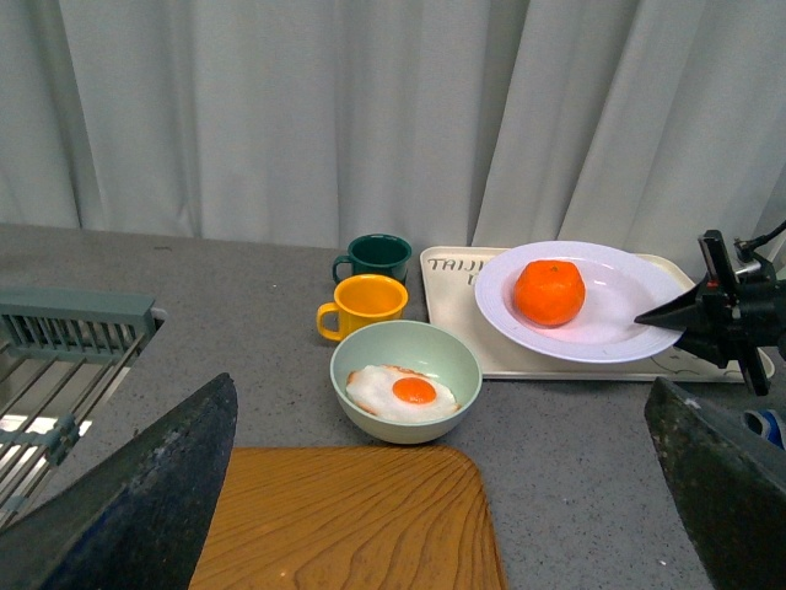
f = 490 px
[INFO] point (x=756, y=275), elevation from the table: 15 cm
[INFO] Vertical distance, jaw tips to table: 27 cm
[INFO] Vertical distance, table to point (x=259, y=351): 0 cm
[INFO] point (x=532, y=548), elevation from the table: 0 cm
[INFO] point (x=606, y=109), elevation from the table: 23 cm
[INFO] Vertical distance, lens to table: 34 cm
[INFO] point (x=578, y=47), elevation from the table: 29 cm
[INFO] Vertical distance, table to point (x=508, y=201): 10 cm
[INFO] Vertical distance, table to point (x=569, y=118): 21 cm
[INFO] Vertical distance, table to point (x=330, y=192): 9 cm
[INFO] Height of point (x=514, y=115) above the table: 21 cm
